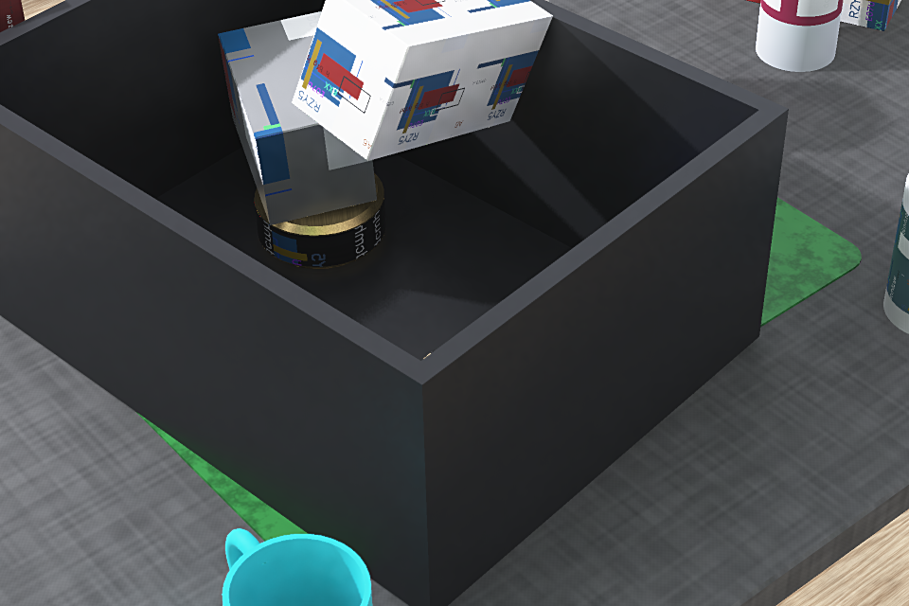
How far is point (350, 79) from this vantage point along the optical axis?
1.004 metres

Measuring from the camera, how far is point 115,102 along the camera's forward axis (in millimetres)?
1154

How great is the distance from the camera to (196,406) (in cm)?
100.8

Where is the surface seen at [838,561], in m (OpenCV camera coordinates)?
(0.442, 0.298, 2.062)

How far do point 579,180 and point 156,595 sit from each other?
37.7 centimetres

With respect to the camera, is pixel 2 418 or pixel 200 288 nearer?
pixel 200 288

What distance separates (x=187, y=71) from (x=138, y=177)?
0.078m

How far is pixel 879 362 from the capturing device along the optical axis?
109.4 cm

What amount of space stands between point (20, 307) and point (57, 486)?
138mm

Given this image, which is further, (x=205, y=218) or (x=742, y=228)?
(x=205, y=218)

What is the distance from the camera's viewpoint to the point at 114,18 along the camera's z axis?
44.12 inches

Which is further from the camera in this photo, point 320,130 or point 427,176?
point 427,176

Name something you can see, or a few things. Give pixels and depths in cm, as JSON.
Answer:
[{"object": "box", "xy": [282, 133], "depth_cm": 109.5}]

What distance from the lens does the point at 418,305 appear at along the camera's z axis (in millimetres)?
1133

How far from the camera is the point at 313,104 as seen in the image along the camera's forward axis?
1.026 metres

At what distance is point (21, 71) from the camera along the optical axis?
108.2 centimetres

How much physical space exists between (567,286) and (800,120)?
0.455 meters

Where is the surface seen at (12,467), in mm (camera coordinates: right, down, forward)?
(-256, 95, 1036)
